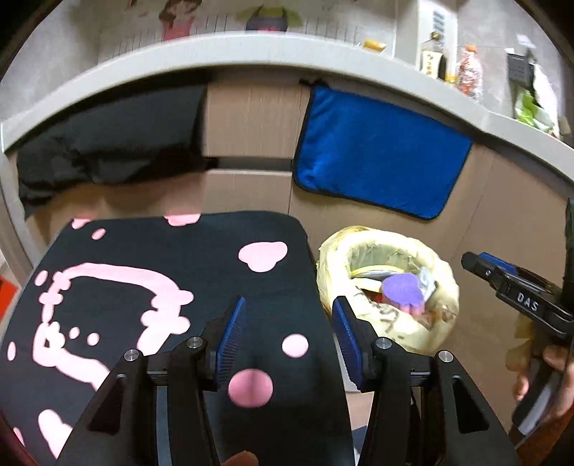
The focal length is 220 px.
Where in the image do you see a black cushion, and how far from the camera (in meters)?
(144, 258), 0.304 meters

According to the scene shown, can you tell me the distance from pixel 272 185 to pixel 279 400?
0.33m

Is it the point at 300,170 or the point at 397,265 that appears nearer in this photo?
the point at 300,170

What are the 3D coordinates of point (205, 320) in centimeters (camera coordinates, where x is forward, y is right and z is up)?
(23.9, -9.9, -9.3)

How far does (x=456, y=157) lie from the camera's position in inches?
13.52

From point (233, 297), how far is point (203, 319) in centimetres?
4.8

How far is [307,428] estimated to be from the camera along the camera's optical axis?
15.2 cm

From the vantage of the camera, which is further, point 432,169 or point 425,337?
point 432,169

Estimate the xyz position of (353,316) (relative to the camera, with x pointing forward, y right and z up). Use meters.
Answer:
(0.100, 0.032, -0.036)

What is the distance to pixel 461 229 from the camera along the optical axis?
408mm

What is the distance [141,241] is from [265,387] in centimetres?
31.6

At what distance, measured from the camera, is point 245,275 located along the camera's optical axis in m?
0.30

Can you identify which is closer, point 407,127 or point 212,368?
point 212,368

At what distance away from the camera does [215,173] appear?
361 millimetres

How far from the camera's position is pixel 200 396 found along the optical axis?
53 millimetres

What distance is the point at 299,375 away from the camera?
0.648ft

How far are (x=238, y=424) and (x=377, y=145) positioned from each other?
43.7 centimetres

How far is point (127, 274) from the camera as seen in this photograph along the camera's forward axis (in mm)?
273
